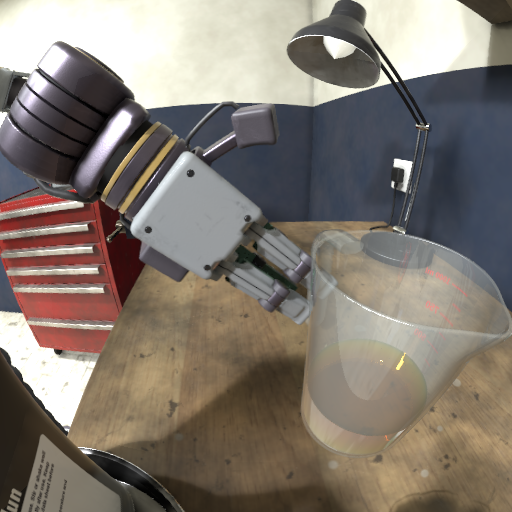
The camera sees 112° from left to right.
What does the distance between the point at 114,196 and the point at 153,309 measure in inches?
9.19

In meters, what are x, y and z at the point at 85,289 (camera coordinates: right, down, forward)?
(-0.734, 0.144, 0.959)

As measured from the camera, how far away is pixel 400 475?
0.13 m

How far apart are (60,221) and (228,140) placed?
105.8 centimetres

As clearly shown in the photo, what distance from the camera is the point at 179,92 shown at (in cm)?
112.0

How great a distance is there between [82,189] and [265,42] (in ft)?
4.66

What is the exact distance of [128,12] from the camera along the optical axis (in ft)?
2.82

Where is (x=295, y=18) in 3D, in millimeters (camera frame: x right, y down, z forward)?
(212, -1276, 991)

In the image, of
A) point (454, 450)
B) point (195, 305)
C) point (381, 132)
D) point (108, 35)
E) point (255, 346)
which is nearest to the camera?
point (454, 450)

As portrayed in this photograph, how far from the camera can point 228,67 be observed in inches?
43.03

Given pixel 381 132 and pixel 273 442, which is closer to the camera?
pixel 273 442

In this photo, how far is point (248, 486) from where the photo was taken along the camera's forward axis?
5.35 inches

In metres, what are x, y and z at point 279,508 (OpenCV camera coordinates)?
(0.016, 0.172, 0.119)

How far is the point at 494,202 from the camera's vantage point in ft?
1.08

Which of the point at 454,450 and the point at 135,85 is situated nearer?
the point at 454,450

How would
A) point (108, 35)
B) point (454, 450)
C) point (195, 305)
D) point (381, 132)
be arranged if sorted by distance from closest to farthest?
point (454, 450)
point (195, 305)
point (381, 132)
point (108, 35)

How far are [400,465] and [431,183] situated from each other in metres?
0.58

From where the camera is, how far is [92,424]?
0.17 metres

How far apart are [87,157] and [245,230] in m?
0.10

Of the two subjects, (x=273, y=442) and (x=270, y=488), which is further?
(x=273, y=442)

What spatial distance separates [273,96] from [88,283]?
1.27 m

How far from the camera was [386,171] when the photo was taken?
2.246 ft

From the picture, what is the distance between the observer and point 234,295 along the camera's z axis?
369 mm
